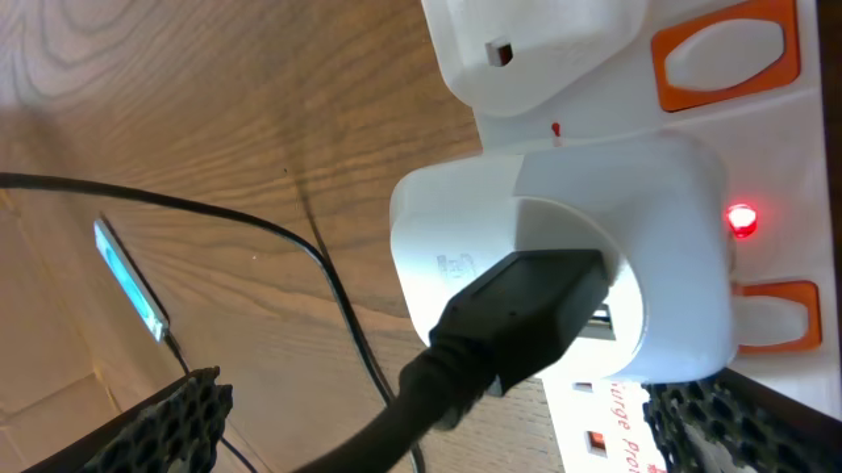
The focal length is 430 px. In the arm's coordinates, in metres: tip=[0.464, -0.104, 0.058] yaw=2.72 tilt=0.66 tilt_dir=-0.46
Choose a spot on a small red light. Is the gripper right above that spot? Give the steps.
Small red light: at (741, 212)
Spot straight below the gripper: (542, 274)
Error right in the image ≈ 0.047 m
Error up in the image ≈ 0.042 m
Image right, in the arm's axes = (cos(yaw), sin(yaw)) = (cos(2.72), sin(2.72)) = (-0.912, 0.409)
Image up, in the arm's axes = (-sin(yaw), cos(yaw)) = (-0.409, -0.912)
Move = error right · image right + error up · image up = 0.047 · (-0.912, 0.409) + 0.042 · (-0.409, -0.912) = (-0.060, -0.019) m
New position = tip + move = (0.464, -0.104) + (-0.060, -0.019) = (0.404, -0.123) m
Distance to move = √((-0.060)² + (-0.019)²) = 0.063 m
Lined up (within 0.02 m)? 0.063 ≥ 0.02, so no
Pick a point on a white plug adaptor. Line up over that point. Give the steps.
White plug adaptor: at (624, 197)
Spot straight below the gripper: (542, 274)
Error right in the image ≈ 0.033 m
Error up in the image ≈ 0.050 m
Image right, in the arm's axes = (cos(yaw), sin(yaw)) = (cos(2.72), sin(2.72)) = (-0.912, 0.409)
Image up, in the arm's axes = (-sin(yaw), cos(yaw)) = (-0.409, -0.912)
Move = error right · image right + error up · image up = 0.033 · (-0.912, 0.409) + 0.050 · (-0.409, -0.912) = (-0.051, -0.032) m
New position = tip + move = (0.464, -0.104) + (-0.051, -0.032) = (0.413, -0.136) m
Distance to move = √((-0.051)² + (-0.032)²) = 0.060 m
Lined up before the move (within 0.02 m)? 0.060 ≥ 0.02, so no
